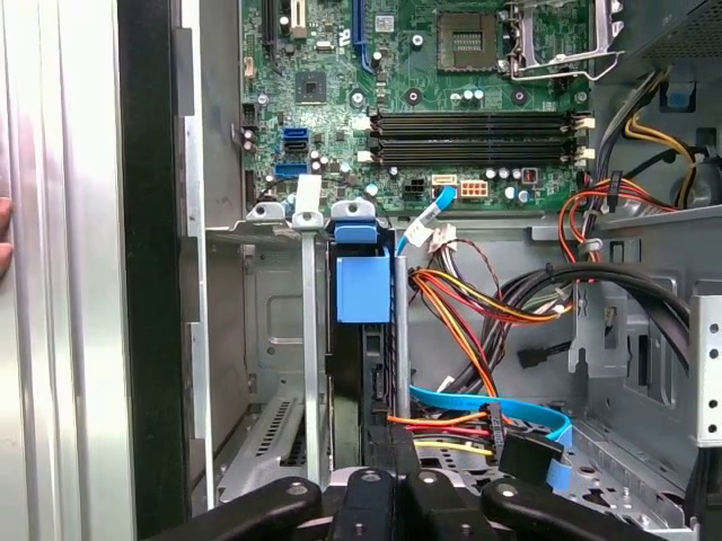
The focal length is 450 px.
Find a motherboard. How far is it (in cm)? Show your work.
Pixel: (389, 98)
Edges: (243, 107), (589, 107)
Apparent span = 589 - 243 = 346 px
Real span ~ 24.6 cm
Depth = focal length * real span / apparent span = 450 * 24.6 / 346 = 32.0 cm
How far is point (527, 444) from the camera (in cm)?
13.4
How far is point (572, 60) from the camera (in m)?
0.296
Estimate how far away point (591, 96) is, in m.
0.325
